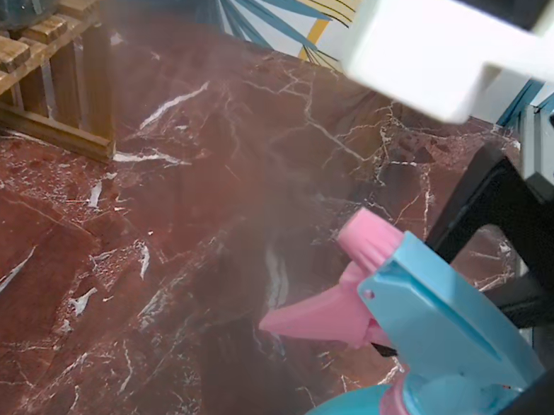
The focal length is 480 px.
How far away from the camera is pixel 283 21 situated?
0.730 metres

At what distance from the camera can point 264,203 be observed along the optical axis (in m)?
0.460

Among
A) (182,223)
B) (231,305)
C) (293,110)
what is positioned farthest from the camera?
(293,110)

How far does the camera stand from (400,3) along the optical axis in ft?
0.336

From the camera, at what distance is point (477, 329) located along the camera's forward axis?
14.7cm

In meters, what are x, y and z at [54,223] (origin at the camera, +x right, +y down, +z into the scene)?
(-0.193, 0.013, 0.385)

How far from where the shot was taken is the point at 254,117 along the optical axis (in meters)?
0.559

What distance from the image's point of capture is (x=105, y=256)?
37.4 cm

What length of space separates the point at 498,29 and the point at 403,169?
449mm

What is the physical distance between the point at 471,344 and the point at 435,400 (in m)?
0.027

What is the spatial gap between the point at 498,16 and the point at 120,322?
0.302 meters

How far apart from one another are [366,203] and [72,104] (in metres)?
0.298

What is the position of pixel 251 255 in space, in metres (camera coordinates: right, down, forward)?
(-0.025, 0.040, 0.411)

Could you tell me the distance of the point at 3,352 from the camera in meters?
0.296

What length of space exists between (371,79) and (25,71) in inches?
10.49

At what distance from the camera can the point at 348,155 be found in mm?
542

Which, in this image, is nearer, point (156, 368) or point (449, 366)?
point (449, 366)

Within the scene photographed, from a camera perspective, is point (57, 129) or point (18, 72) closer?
point (18, 72)

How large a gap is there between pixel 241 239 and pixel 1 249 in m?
0.202

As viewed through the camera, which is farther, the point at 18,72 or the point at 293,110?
the point at 293,110

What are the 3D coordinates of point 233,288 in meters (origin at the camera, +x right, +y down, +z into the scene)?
(-0.038, 0.062, 0.382)

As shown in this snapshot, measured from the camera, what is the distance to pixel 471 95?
11.0 centimetres

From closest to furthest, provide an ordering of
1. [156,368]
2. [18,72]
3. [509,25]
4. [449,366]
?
[509,25]
[449,366]
[18,72]
[156,368]
